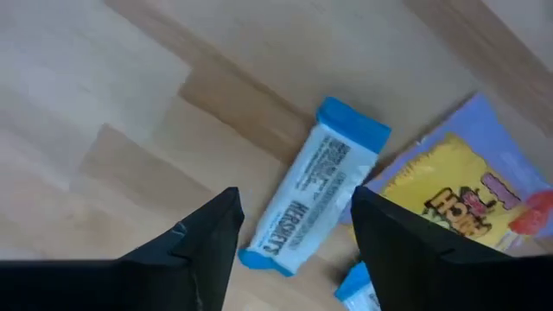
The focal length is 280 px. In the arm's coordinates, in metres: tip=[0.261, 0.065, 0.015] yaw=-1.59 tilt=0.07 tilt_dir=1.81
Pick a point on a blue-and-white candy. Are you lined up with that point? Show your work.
Blue-and-white candy: pixel (310, 199)
Going straight down, the gripper lands at: (301, 184)
Gap right in the picture ≈ 0.004 m
Gap up in the picture ≈ -0.007 m
Picture right, in the arm's axes = (cos(yaw), sin(yaw)) = (cos(-1.59), sin(-1.59)) = (-0.019, -1.000)
Picture up, in the arm's axes = (-sin(yaw), cos(yaw)) = (1.000, -0.019)
Move = gap right × picture right + gap up × picture up = 0.004 × (-0.019, -1.000) + (-0.007) × (1.000, -0.019) = (-0.007, -0.004) m
New position = tip + move = (0.261, 0.065) + (-0.007, -0.004) = (0.254, 0.061) m
Length of the move = √((-0.007)² + (-0.004)²) = 0.008 m
Lined up (within 0.02 m)? 0.008 < 0.02, so yes
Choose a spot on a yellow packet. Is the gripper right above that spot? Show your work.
Yellow packet: pixel (458, 190)
Going straight down, the gripper lands at: (301, 184)
Gap right in the picture ≈ 0.073 m
Gap up in the picture ≈ -0.006 m
Picture right, in the arm's axes = (cos(yaw), sin(yaw)) = (cos(-1.59), sin(-1.59)) = (-0.019, -1.000)
Picture up, in the arm's axes = (-sin(yaw), cos(yaw)) = (1.000, -0.019)
Move = gap right × picture right + gap up × picture up = 0.073 × (-0.019, -1.000) + (-0.006) × (1.000, -0.019) = (-0.007, -0.073) m
New position = tip + move = (0.261, 0.065) + (-0.007, -0.073) = (0.254, -0.008) m
Length of the move = √((-0.007)² + (-0.073)²) = 0.073 m
Lined up (within 0.02 m)? 0.073 ≥ 0.02, so no
